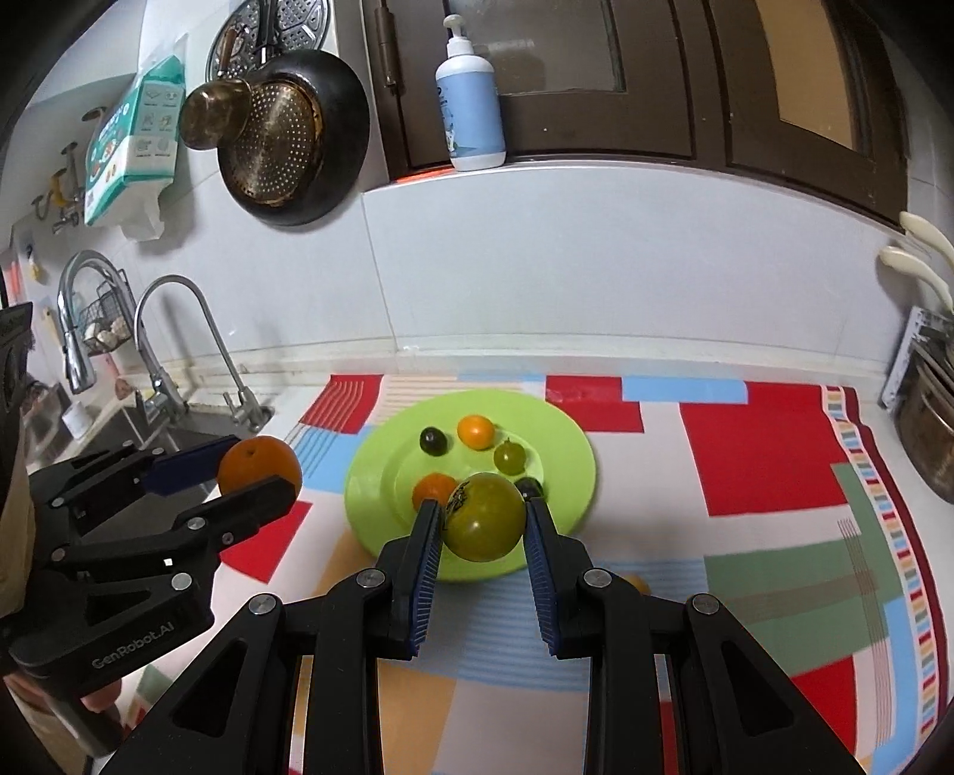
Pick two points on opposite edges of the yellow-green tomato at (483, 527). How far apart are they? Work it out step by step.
Real span ~ 2.9 cm
Edge pixels: (479, 563), (490, 472)
Span in pixels = sqrt((490 - 479)**2 + (563 - 472)**2) = 92 px
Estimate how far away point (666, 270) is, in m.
0.32
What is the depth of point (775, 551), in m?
0.21
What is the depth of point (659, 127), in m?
0.28
